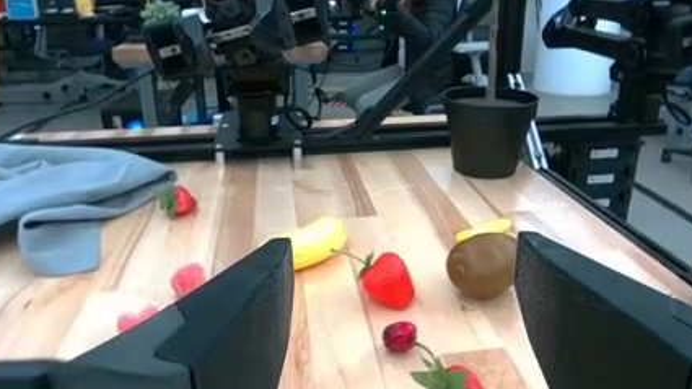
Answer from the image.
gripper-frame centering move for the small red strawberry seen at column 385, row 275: Right by 0.01 m; down by 0.16 m.
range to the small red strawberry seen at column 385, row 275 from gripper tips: 0.31 m.
